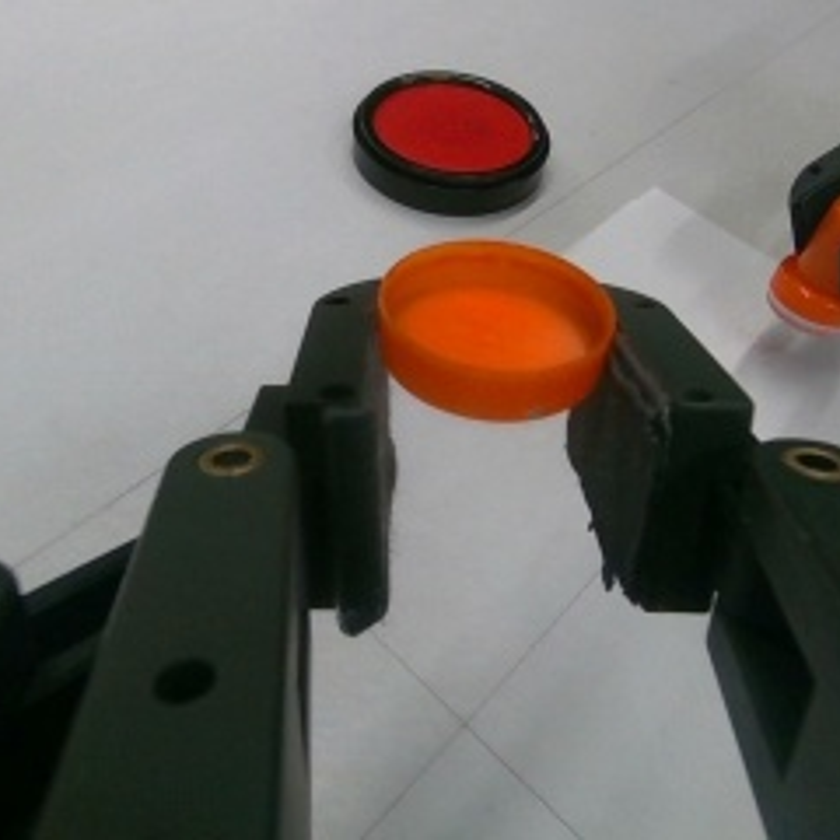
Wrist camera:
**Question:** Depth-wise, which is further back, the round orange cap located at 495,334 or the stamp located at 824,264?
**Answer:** the stamp

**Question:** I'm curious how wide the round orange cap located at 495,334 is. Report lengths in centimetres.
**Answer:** 3.2 centimetres

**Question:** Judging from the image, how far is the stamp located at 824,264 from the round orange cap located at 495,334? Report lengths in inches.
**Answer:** 5.3 inches

